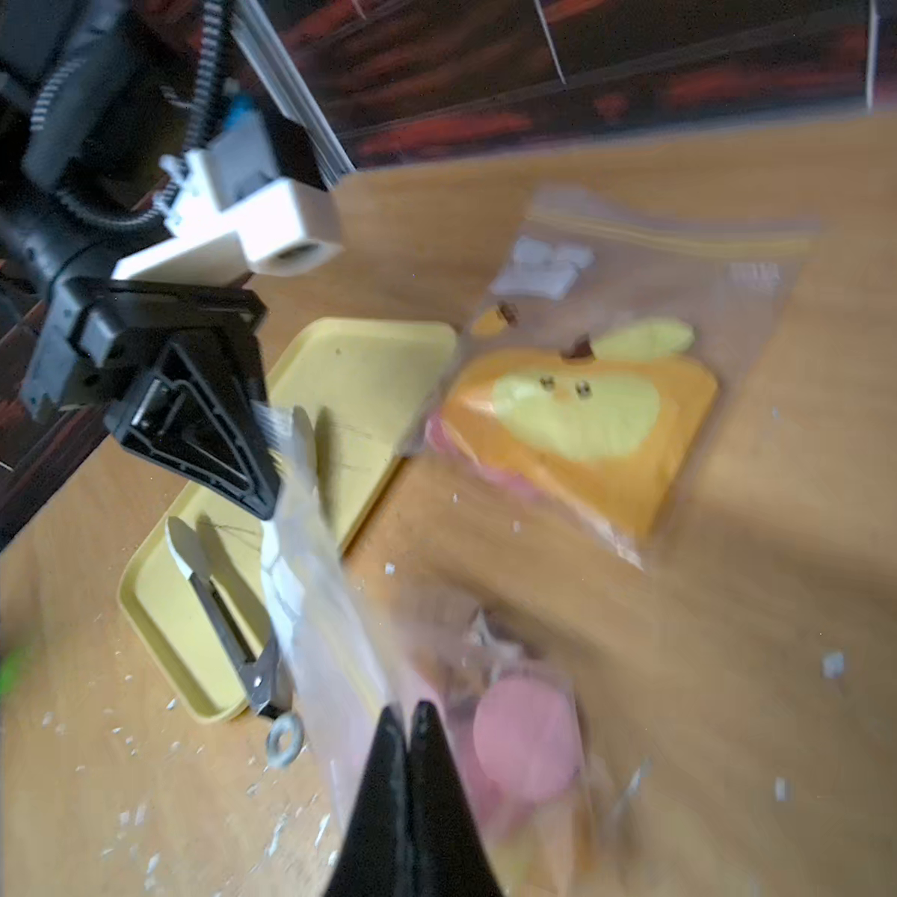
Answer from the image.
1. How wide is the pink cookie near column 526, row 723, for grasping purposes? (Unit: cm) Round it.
4cm.
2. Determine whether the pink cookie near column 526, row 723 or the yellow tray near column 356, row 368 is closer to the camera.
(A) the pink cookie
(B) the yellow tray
A
